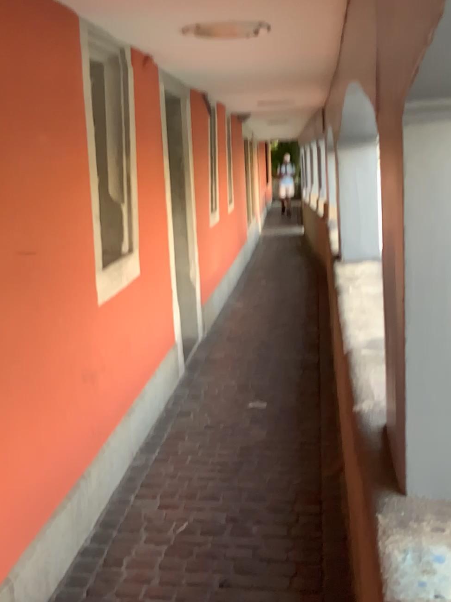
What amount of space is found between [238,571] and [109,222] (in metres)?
1.68

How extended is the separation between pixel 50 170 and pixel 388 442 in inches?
57.9

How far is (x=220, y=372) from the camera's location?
488cm

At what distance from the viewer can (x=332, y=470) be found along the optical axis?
3.25 m

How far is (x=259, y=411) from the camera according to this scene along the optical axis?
13.5 feet

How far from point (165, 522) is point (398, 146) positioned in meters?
1.85

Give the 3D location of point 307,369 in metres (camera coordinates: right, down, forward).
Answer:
(0.55, 0.45, 4.90)

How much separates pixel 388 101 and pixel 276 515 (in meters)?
1.80

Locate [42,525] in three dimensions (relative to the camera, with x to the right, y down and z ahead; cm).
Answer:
(-60, 74, 237)

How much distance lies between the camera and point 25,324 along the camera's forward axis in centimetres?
231

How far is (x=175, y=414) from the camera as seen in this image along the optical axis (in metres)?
4.15

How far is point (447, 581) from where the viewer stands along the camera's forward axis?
1326 millimetres

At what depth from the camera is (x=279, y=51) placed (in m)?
4.10

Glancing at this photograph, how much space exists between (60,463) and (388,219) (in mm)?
1514

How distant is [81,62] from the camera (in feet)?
9.78

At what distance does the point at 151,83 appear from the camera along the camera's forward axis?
4232 millimetres

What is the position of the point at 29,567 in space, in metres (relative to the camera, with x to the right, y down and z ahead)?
(-0.61, 0.83, 2.23)
